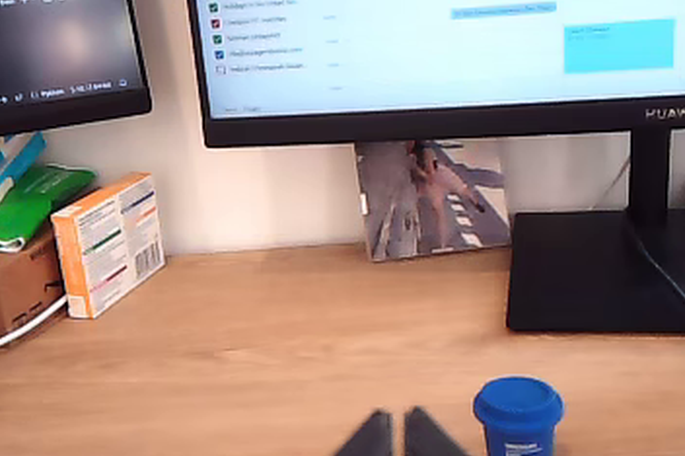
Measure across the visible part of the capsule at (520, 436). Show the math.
Real size ≈ 2.8 cm
Opposite edges: (485, 436), (555, 436)
Size in pixels = 555 − 485 = 70 px
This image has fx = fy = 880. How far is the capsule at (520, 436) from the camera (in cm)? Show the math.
Distance = focal length × real size / size in pixels = 880 × 2.8 / 70 = 35.2 cm
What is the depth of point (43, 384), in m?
0.503
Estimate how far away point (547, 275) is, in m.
0.547
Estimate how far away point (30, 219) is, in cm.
56.4
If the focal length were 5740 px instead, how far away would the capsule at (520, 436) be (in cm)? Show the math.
Distance = focal length × real size / size in pixels = 5740 × 2.8 / 70 = 229.6 cm
